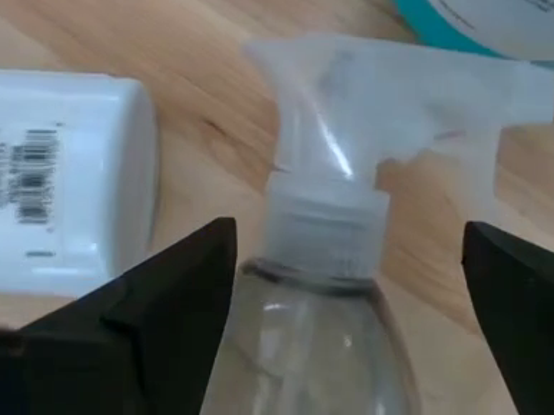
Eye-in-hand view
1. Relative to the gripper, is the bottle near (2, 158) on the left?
Yes
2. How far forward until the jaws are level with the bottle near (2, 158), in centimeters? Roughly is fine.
2 centimeters
